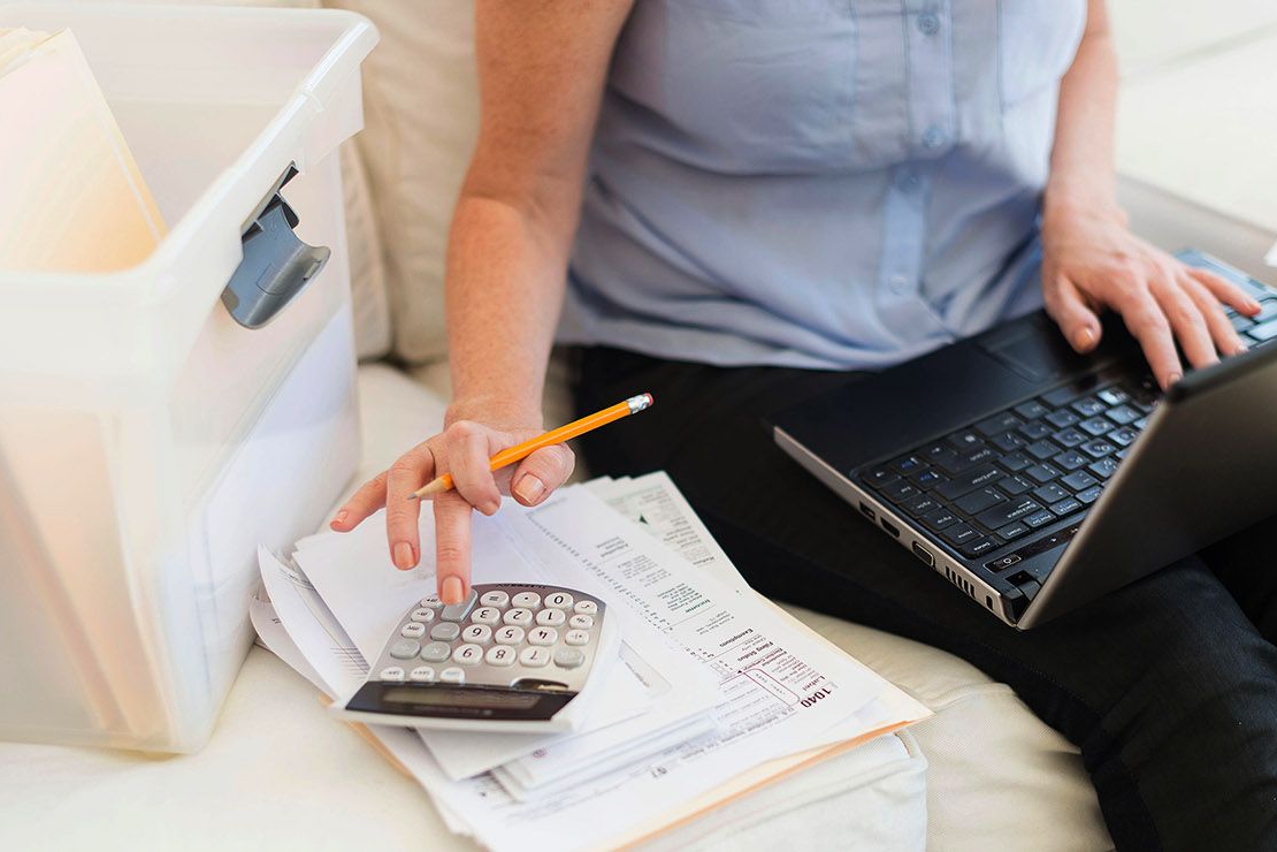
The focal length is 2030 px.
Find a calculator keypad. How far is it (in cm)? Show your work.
Location: (496, 638)
Endpoints: (384, 654), (599, 626)
Apparent size = sqrt((599 - 384)^2 + (654 - 626)^2) = 217 px
True size: about 8.9 cm
Distance = focal length * true size / apparent size = 2030 * 8.9 / 217 = 83.3 cm
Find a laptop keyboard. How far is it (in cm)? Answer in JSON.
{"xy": [1035, 456], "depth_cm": 98.2}
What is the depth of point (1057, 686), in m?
0.91
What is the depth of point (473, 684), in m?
0.81
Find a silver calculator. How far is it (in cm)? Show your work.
Location: (489, 661)
Endpoints: (331, 707), (616, 637)
Apparent size = sqrt((616 - 331)^2 + (707 - 637)^2) = 293 px
True size: about 11.8 cm
Distance = focal length * true size / apparent size = 2030 * 11.8 / 293 = 81.8 cm
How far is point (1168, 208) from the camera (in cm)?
130.6
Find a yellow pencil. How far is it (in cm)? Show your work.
Location: (548, 440)
Endpoints: (408, 497), (651, 397)
Apparent size = sqrt((651 - 408)^2 + (497 - 397)^2) = 263 px
True size: about 11.5 cm
Distance = focal length * true size / apparent size = 2030 * 11.5 / 263 = 88.8 cm
